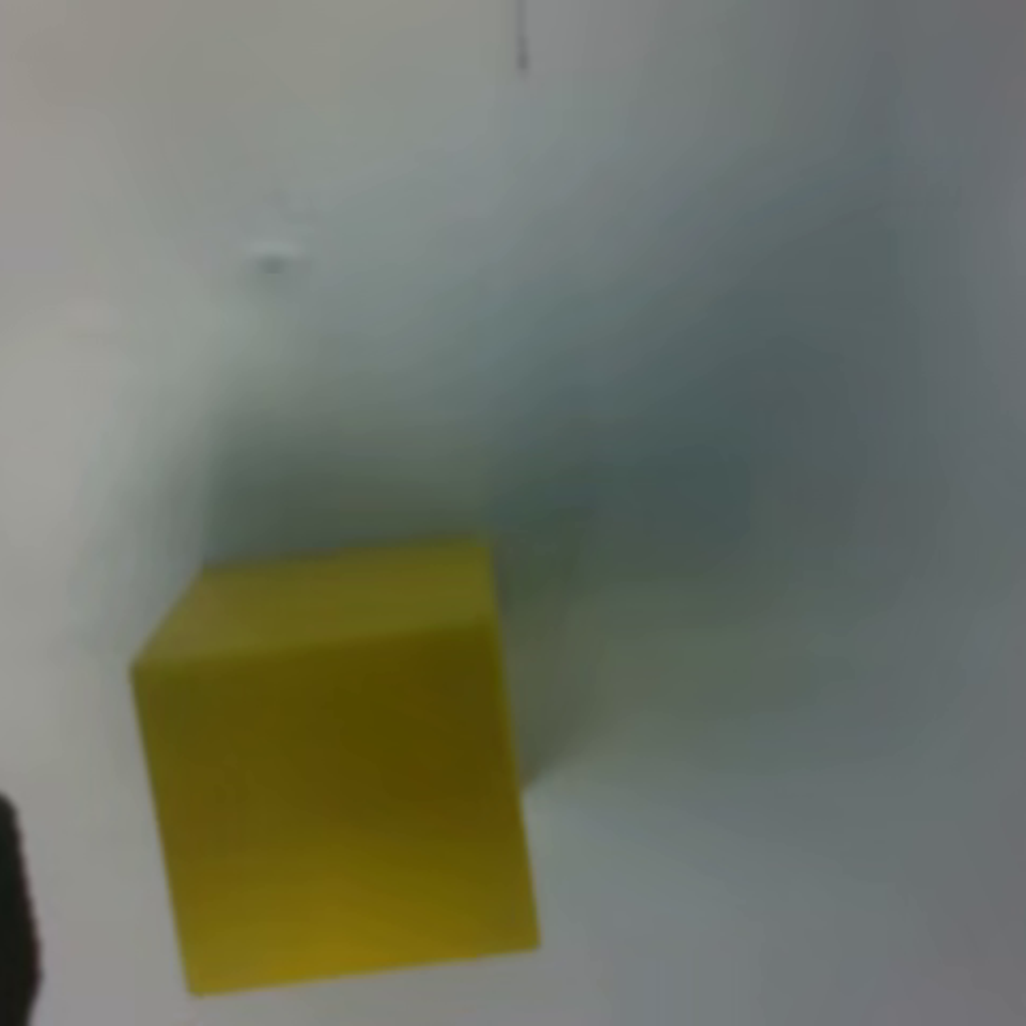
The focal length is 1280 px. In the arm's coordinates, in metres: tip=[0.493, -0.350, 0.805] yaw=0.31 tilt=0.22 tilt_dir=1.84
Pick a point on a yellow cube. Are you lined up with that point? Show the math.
Yellow cube: at (336, 759)
Where the gripper would land: (511, 763)
Offset right in the picture ~ -0.020 m
Offset up in the picture ~ 0.000 m
Picture right, in the arm's axes = (cos(yaw), sin(yaw)) = (cos(0.31), sin(0.31)) = (0.952, 0.305)
Picture up, in the arm's axes = (-sin(yaw), cos(yaw)) = (-0.305, 0.952)
Move = offset right * picture right + offset up * picture up = -0.020 * (0.952, 0.305) + 0.000 * (-0.305, 0.952) = (-0.019, -0.006) m
Goal = tip + move = (0.493, -0.350) + (-0.019, -0.006) = (0.474, -0.356) m
Length of the move = sqrt((-0.019)**2 + (-0.006)**2) = 0.01992 m
Lined up (within 0.02 m)? 0.01992 < 0.02, so yes
